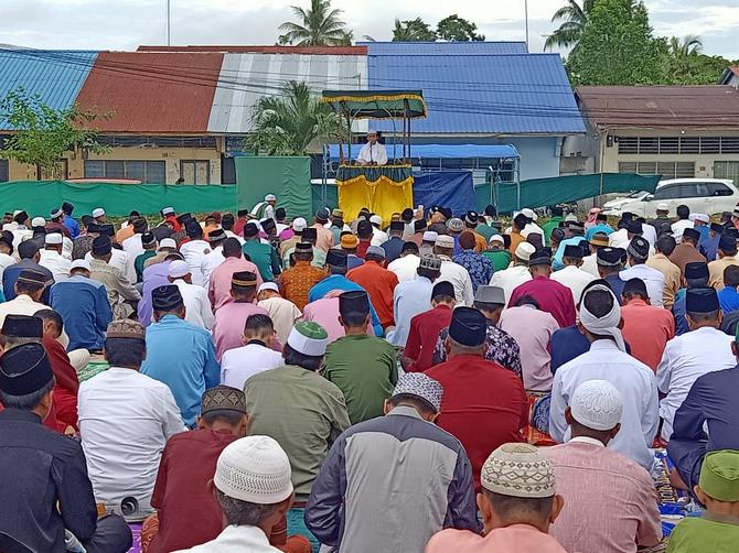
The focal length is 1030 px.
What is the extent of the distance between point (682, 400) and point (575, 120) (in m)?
26.2

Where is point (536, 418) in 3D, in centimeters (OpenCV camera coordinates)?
(104, 88, 642)

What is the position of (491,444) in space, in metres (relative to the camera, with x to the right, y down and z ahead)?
(0.62, 0.85, 5.21)

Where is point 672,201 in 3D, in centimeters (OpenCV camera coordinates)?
(732, -183, 2497)

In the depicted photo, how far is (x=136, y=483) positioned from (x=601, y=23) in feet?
120

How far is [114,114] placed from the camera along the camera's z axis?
3069 centimetres

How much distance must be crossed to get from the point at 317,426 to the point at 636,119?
27.3 metres

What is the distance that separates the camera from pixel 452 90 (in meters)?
33.2

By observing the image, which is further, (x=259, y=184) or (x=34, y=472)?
(x=259, y=184)

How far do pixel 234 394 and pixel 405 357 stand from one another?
3056mm

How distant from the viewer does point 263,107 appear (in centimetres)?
2839

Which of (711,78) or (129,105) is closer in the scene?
(129,105)

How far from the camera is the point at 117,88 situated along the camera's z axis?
33.2 meters

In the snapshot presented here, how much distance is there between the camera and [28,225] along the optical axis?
15828 millimetres

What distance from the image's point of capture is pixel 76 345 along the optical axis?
9.10 meters

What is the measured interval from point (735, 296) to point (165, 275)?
16.3 feet

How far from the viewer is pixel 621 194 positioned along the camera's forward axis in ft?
82.7

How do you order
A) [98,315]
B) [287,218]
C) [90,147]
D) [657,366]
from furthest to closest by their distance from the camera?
[90,147], [287,218], [98,315], [657,366]

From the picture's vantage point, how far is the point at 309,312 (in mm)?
7914

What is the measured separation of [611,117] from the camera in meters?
31.0

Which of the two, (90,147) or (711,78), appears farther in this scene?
(711,78)

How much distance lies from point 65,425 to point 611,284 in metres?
4.67

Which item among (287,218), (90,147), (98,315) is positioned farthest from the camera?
(90,147)
